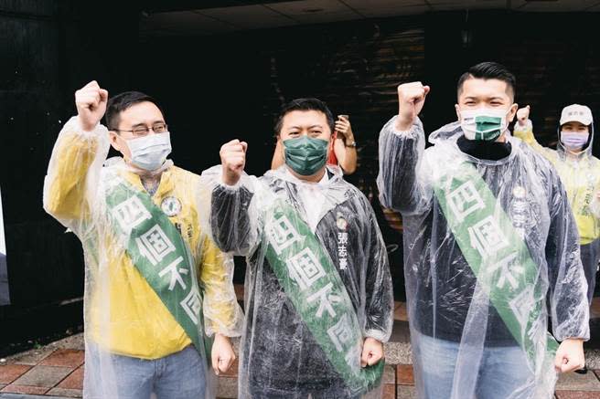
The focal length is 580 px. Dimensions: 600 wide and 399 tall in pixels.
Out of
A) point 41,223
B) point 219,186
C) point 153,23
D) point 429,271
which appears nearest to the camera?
point 219,186

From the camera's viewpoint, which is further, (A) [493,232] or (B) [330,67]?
(B) [330,67]

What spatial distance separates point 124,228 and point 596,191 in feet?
11.5

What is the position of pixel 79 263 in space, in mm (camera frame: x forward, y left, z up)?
(5098, 1950, -565)

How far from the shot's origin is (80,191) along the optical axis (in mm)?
2148

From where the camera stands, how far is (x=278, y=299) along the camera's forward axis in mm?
2246

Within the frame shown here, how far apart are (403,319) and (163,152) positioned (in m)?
3.66

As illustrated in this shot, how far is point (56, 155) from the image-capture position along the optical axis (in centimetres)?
205

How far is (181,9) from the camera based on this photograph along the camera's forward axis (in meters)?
5.25

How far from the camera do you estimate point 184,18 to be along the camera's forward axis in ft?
18.8

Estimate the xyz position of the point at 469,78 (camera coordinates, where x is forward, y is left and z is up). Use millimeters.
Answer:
(2369, -696, 495)

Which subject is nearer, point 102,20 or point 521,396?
point 521,396

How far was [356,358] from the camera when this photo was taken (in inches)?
91.8

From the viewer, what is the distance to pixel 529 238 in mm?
2275

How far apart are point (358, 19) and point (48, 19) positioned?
2943 mm

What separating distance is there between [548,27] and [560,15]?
151mm

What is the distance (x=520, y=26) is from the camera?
18.5ft

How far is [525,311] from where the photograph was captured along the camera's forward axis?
7.43ft

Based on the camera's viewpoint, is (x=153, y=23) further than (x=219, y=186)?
Yes

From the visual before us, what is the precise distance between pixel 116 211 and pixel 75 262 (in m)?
3.07

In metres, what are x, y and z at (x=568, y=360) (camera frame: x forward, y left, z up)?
(2.29, -1.06, -0.64)

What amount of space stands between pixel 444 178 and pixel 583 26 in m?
4.25

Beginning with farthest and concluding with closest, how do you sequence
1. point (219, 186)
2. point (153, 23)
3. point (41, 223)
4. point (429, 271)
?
point (153, 23) → point (41, 223) → point (429, 271) → point (219, 186)
